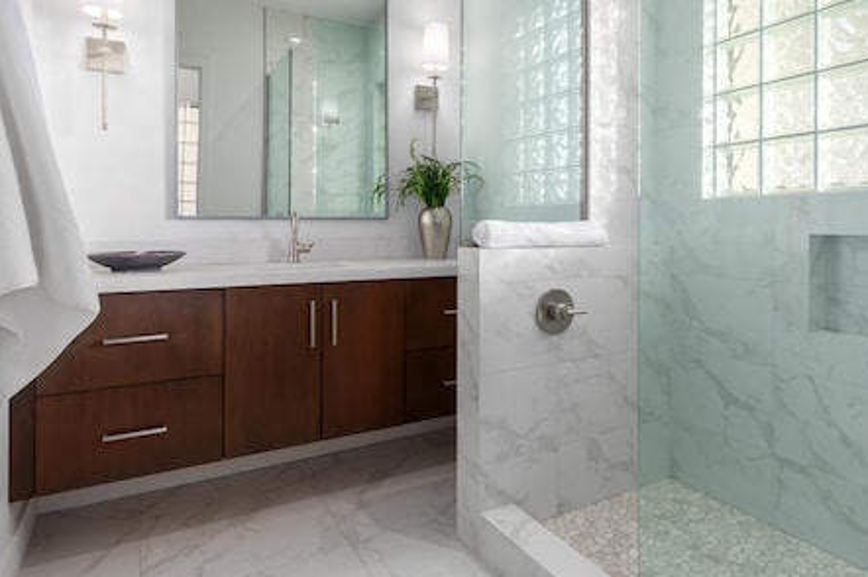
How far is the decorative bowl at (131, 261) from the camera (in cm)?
188.9
